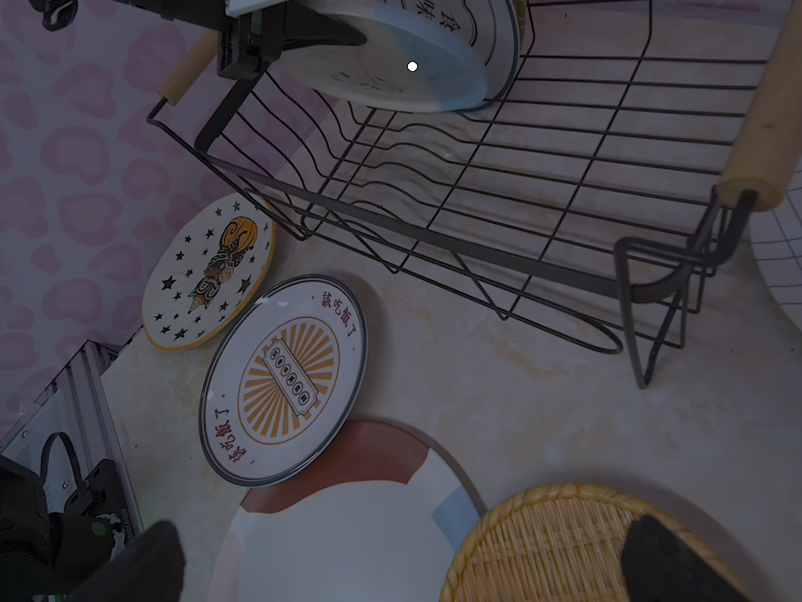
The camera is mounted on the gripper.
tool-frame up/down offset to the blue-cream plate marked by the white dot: up: 7.3 cm
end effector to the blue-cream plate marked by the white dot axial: 33.9 cm
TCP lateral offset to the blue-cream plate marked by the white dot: right: 1.5 cm
